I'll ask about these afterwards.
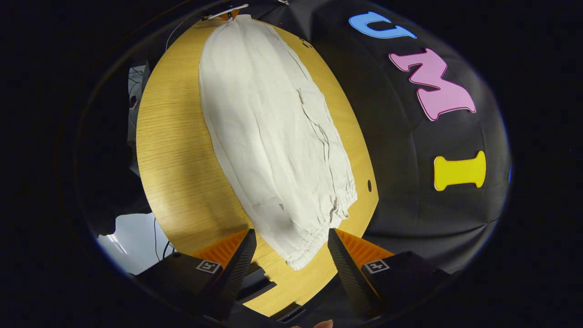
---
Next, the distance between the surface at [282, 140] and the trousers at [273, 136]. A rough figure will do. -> 18 millimetres
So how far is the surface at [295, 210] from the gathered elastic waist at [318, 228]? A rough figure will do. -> 71 millimetres
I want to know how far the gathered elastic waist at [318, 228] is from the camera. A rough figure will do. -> 235 millimetres
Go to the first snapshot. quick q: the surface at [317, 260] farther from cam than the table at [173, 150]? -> yes
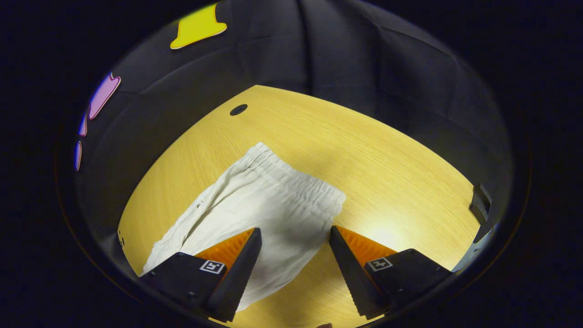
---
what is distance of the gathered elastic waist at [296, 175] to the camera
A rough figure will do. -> 187 millimetres
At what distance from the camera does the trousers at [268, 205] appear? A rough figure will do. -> 169 millimetres
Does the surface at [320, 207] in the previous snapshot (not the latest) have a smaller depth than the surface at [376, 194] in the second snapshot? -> no
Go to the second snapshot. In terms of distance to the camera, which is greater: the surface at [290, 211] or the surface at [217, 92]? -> the surface at [217, 92]
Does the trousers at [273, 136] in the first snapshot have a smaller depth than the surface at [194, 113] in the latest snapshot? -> yes
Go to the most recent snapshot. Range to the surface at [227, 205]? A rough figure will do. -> 179 millimetres
